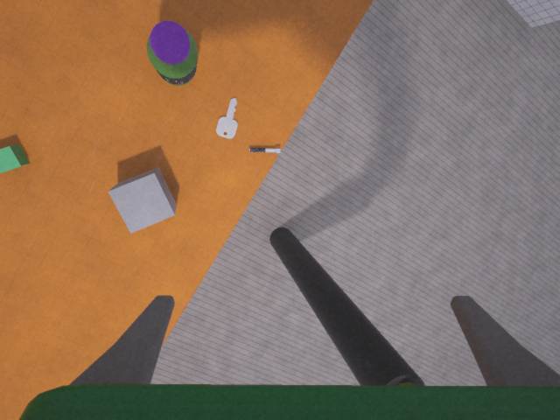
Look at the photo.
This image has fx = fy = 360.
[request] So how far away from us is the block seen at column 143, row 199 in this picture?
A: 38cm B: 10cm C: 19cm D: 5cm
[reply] A
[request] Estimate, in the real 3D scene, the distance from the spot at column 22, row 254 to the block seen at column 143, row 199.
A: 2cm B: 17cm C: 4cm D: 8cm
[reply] B
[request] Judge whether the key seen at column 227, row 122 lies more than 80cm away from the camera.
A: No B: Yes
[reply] A
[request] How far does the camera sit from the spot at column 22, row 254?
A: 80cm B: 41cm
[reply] B
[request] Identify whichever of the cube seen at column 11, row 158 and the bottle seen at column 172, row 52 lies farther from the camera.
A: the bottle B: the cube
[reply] B
